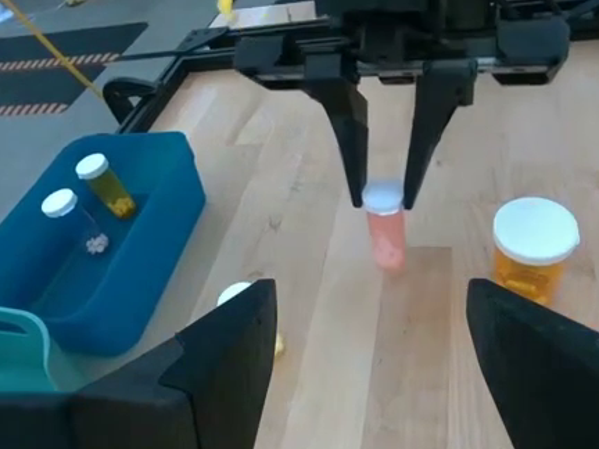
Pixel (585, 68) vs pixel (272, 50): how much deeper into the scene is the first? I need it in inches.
6.4 in
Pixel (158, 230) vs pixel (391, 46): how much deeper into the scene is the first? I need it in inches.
4.9 in
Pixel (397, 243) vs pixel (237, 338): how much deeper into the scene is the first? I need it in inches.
8.0 in
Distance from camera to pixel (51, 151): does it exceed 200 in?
no
